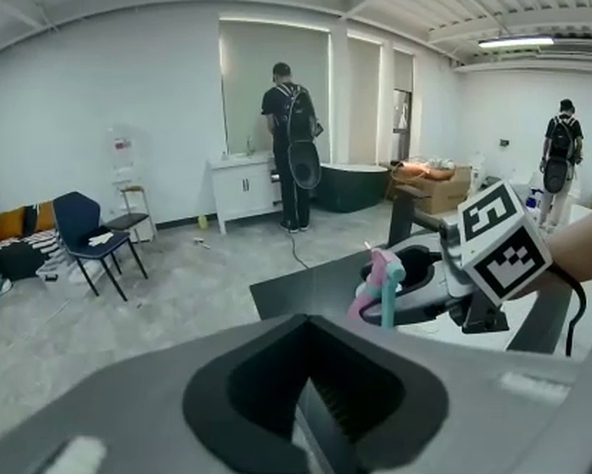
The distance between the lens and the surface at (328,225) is 2398 mm.
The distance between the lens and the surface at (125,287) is 1519 mm.
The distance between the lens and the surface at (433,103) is 3105 mm.
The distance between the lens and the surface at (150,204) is 2272 mm.
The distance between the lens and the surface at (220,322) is 1316 mm.
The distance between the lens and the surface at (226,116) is 2257 mm.
